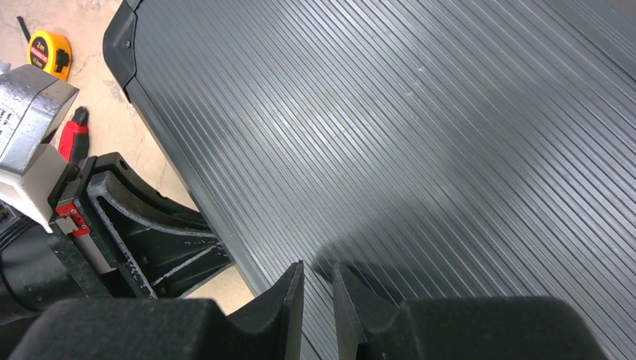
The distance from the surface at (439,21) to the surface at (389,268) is 10.5 cm.
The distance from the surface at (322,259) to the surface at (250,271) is 4.4 cm.
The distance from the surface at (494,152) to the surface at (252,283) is 13.2 cm.
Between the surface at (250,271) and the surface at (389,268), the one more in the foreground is the surface at (389,268).
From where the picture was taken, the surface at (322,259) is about 15.7 cm away.
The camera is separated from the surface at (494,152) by 12.4 cm.
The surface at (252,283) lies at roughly 17.4 cm from the camera.
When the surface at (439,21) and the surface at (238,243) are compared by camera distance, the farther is the surface at (238,243).
